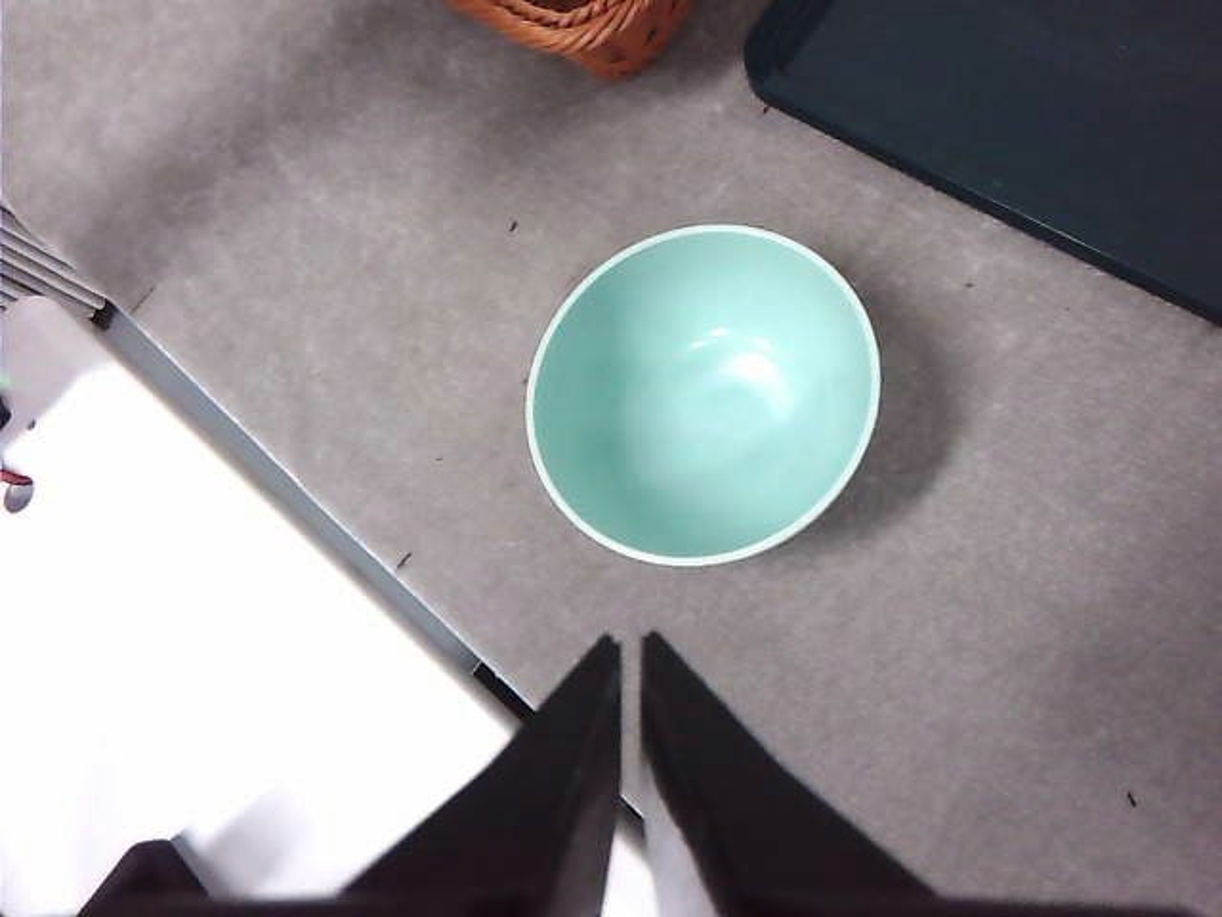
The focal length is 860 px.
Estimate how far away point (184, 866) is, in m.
0.352
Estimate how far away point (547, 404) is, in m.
0.309
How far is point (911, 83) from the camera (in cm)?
34.9
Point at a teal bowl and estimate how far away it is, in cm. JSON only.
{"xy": [701, 386], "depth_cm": 34.0}
